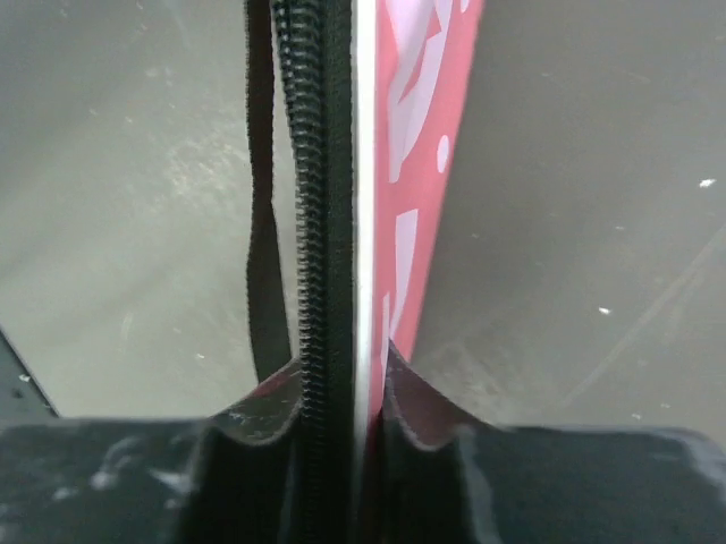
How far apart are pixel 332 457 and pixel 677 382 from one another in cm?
24.9

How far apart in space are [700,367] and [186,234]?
1.009 feet

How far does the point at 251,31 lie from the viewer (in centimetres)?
25.7

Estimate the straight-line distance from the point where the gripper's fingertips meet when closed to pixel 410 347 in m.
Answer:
0.108

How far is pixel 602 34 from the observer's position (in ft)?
0.793

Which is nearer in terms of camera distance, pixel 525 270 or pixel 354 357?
pixel 354 357

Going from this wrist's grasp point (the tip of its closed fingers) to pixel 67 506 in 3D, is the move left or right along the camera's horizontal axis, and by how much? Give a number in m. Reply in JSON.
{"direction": "left", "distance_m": 0.016}

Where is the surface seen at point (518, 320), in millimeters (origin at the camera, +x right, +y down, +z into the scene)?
(90, 25, 255)

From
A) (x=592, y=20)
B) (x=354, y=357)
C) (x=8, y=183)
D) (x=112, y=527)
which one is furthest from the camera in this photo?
(x=8, y=183)

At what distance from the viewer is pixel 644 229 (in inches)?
9.69

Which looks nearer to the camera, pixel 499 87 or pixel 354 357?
pixel 354 357

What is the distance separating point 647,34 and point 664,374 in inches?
7.44

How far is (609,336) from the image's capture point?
0.251 m

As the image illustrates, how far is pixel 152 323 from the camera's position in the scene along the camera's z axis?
27.3 cm

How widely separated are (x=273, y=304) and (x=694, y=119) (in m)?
0.257

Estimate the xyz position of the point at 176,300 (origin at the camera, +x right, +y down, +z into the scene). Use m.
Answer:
(-0.114, 0.015, 0.271)

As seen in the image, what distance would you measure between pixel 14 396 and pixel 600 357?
0.361 metres

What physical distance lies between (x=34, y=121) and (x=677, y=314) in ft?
1.307

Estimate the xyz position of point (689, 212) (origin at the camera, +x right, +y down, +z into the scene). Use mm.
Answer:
(181, -35, 244)

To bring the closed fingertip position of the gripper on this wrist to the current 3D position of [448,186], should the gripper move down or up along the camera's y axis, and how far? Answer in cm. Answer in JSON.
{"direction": "up", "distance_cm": 7.1}

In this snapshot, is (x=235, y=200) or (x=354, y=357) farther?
(x=235, y=200)

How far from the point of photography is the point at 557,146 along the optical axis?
0.247 meters

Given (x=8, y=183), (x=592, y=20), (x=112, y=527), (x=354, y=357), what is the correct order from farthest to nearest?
(x=8, y=183) → (x=592, y=20) → (x=354, y=357) → (x=112, y=527)

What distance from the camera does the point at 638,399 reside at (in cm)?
25.2

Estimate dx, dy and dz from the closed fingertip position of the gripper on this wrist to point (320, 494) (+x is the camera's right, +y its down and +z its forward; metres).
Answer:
(-0.005, 0.022, -0.063)

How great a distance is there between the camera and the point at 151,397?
0.903 feet

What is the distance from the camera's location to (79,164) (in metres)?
0.271
